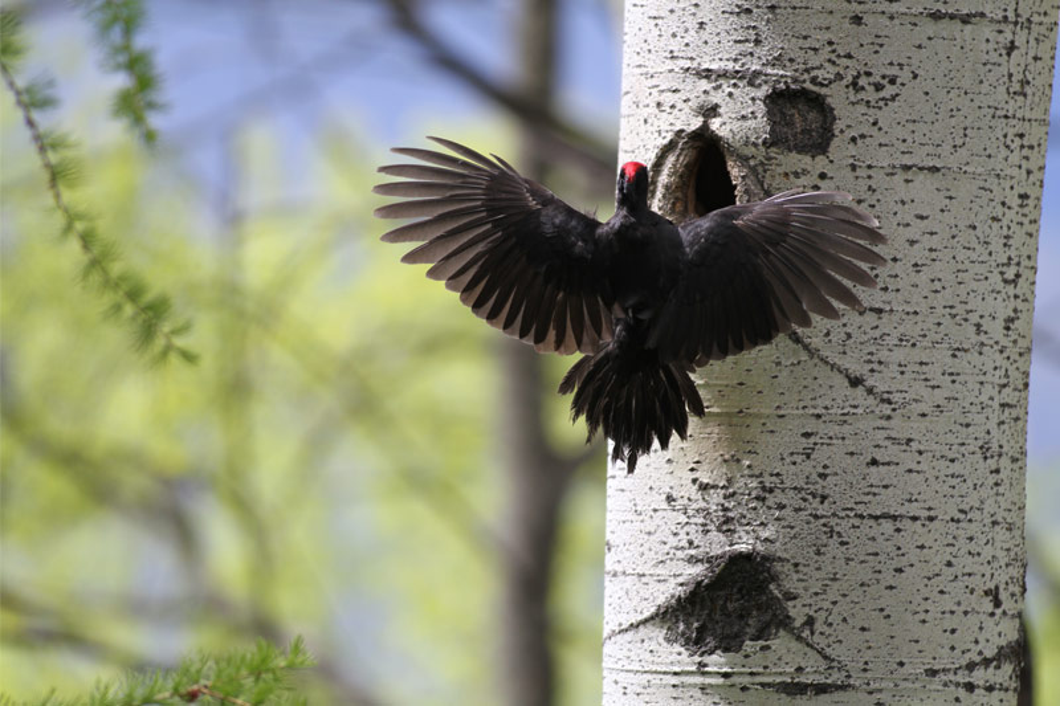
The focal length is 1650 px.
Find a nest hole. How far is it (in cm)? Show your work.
Location: (709, 180)
Endpoints: (705, 215), (713, 137)
Size in pixels = √((713 − 705)² + (215 − 137)²) = 78 px
Real size ≈ 9.5 cm
Distance = focal length × real size / size in pixels = 1650 × 9.5 / 78 = 201.0 cm
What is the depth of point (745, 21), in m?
1.820
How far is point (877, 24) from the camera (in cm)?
178.7
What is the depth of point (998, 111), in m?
1.805
